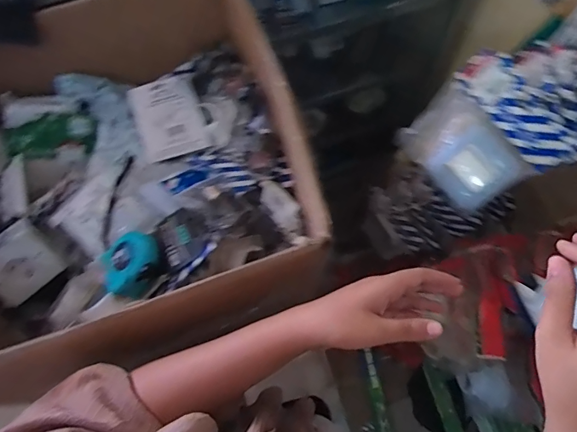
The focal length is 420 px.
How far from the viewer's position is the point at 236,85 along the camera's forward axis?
62.6cm

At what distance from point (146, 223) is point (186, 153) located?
0.122m

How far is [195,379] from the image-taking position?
1.217ft

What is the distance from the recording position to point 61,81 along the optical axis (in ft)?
2.175

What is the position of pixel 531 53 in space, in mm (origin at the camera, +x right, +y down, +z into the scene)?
(310, -207, 534)

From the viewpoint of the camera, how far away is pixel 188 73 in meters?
0.647

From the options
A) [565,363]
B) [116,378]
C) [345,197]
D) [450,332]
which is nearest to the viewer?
[565,363]

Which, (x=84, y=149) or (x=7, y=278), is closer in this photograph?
(x=7, y=278)

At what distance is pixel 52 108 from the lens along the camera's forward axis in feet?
2.149

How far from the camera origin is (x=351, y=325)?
334 millimetres

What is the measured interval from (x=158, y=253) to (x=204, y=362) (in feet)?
0.621

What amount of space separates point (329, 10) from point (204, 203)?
1.737 ft

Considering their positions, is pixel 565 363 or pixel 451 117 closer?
pixel 565 363

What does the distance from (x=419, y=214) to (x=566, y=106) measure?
1.031ft

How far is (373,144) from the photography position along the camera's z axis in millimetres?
1340

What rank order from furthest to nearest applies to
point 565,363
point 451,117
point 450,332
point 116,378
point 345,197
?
1. point 345,197
2. point 450,332
3. point 451,117
4. point 116,378
5. point 565,363

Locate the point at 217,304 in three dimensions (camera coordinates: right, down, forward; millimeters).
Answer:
(-74, 93, 440)

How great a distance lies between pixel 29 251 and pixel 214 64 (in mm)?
377

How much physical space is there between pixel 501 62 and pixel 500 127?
74 mm

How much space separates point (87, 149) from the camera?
0.701 metres

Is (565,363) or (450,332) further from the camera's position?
(450,332)

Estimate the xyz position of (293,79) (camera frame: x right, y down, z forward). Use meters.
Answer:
(0.013, -0.367, 1.127)

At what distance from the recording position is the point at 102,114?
2.293ft
